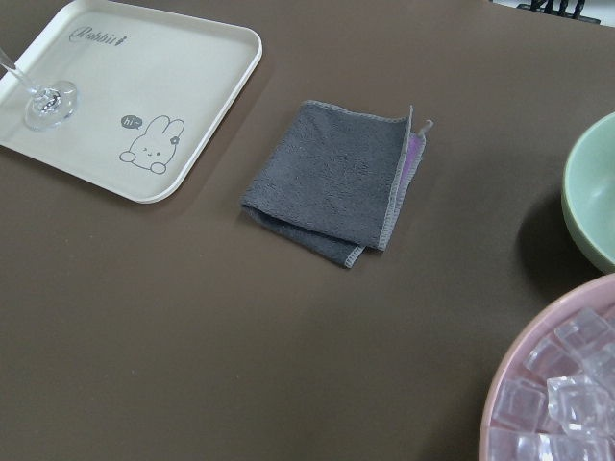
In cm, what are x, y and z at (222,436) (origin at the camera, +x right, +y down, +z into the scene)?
(-6.2, 14.8, 31.8)

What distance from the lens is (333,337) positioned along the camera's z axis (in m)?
0.330

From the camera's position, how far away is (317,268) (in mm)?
355

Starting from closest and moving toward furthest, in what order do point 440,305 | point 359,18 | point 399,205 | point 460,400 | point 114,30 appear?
point 460,400 → point 440,305 → point 399,205 → point 359,18 → point 114,30

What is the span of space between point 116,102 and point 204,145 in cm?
13.9

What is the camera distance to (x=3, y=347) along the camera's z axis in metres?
0.388

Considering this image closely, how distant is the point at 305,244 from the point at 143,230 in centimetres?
15.5

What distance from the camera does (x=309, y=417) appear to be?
0.310 m

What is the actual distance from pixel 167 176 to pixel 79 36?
27.3cm

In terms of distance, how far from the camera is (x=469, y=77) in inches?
15.74

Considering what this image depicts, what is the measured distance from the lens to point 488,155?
1.195ft

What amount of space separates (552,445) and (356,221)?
0.646 feet

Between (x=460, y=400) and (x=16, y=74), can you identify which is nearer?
(x=460, y=400)

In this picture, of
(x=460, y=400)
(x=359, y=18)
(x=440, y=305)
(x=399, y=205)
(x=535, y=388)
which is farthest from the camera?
(x=359, y=18)

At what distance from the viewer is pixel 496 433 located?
203mm

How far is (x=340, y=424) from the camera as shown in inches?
11.98

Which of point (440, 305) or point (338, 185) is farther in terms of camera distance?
point (338, 185)

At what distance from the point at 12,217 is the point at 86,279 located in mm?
128

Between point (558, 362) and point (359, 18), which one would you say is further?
point (359, 18)

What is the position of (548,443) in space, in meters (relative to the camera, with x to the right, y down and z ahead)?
(0.113, 0.101, 0.209)

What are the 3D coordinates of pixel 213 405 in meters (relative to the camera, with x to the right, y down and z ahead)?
(-0.070, 0.131, 0.328)

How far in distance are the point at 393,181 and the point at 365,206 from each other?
0.030m

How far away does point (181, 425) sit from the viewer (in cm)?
32.7
